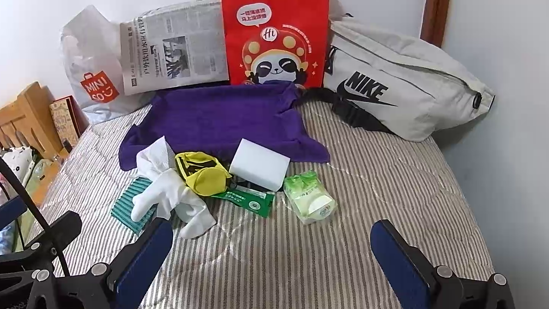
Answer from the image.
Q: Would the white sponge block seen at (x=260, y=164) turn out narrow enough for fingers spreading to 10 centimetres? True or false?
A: True.
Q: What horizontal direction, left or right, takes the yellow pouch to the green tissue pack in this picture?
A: Right.
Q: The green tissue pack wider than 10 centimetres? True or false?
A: False.
